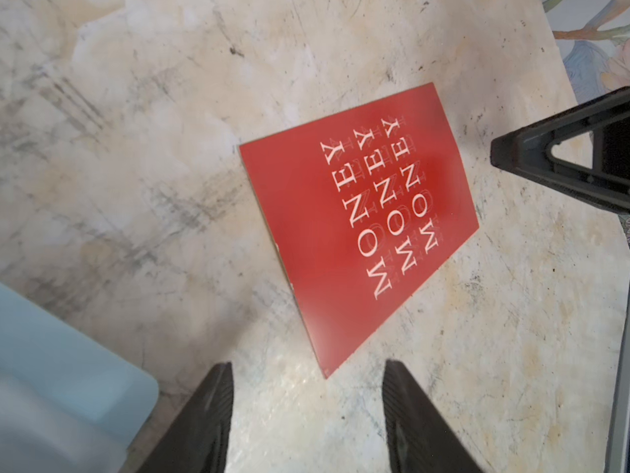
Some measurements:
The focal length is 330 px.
Question: L/R offset to the red card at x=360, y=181 from the tips?
Answer: right by 2.3 centimeters

Question: Tool tip moves 6 centimeters along its heading. Still short of the red card afterwards? Write 1 for yes and 0 for no.
Answer: 1

Question: What vertical offset, in the gripper frame, lies between the red card and the gripper's approach axis?
Answer: up by 2.1 centimeters

